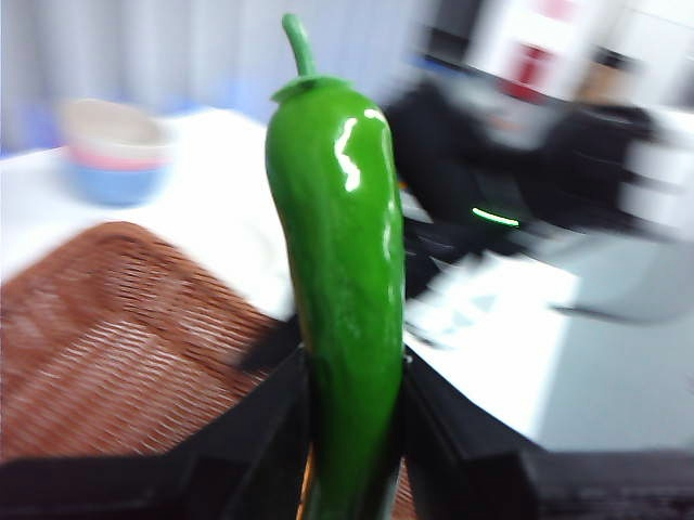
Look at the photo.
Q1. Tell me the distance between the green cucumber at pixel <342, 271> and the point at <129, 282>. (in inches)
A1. 13.9 in

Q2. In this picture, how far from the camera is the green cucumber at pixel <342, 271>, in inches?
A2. 3.9 in

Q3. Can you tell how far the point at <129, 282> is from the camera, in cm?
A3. 40.2 cm

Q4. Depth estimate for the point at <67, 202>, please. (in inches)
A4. 26.1 in

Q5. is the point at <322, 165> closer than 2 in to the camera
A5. No

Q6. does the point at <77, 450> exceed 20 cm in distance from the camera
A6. Yes

